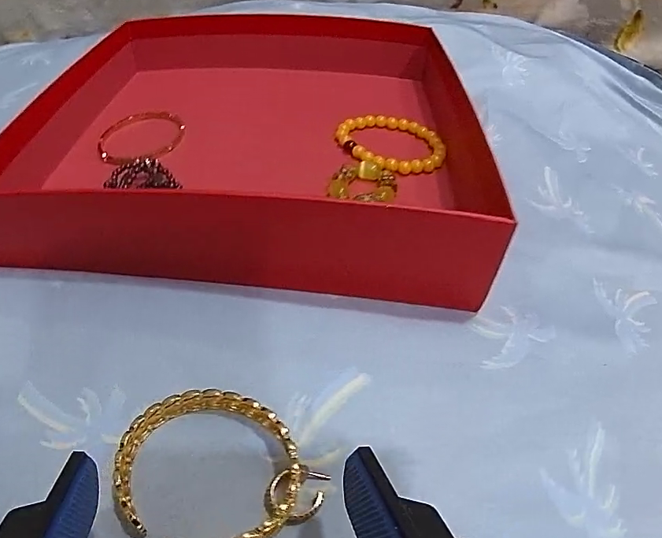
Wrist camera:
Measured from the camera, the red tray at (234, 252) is 18.5cm away.
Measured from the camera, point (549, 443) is 15.8cm away.
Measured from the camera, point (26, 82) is 34.7cm away.
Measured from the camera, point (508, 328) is 19.5cm away.
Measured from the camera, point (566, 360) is 18.6cm away.
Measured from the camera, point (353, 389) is 16.7cm away.
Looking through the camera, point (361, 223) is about 17.2cm away.
